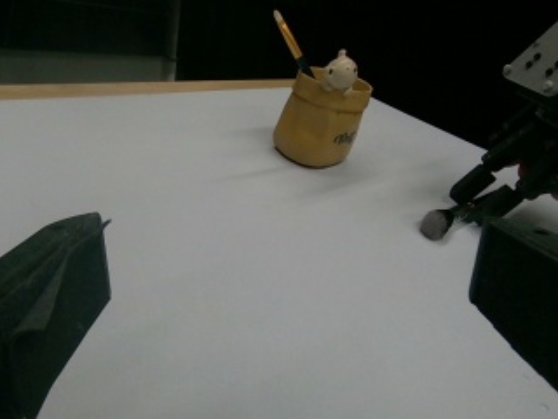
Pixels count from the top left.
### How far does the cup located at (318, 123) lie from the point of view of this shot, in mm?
345 mm.

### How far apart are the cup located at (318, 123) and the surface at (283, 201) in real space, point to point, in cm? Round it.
9 cm.

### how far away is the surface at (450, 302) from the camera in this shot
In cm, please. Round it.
25 cm.

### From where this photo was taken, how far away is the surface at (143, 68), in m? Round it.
1.63 m.

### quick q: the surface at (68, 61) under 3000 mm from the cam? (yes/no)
Yes.

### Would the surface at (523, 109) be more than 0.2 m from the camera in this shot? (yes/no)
Yes.

